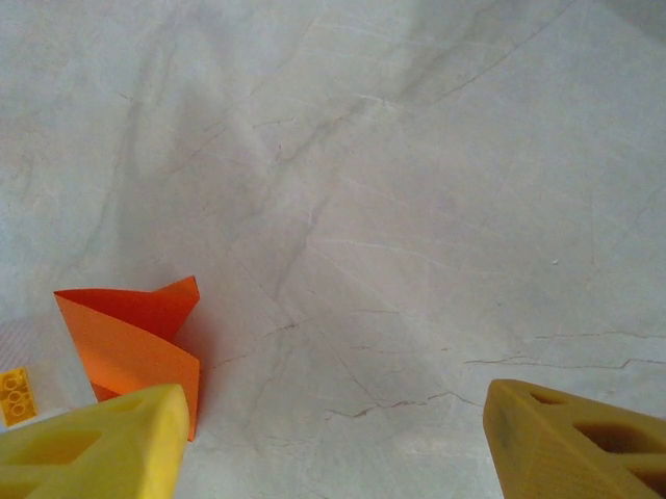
(1) Quick one: depth of the surface at (31,90)?
Solution: approximately 37 cm
(2) Answer this for the image: the surface at (441,340) closer to the camera than the surface at (570,82)? True or false?
Solution: false
(3) how far the surface at (332,88) from the surface at (265,272)
Solution: approximately 10 cm
(4) Is the separation between the surface at (332,88) and the camera under 40 cm? True or false?
Solution: true
(5) What's the depth of the surface at (544,98) in this frame?
Solution: approximately 13 cm
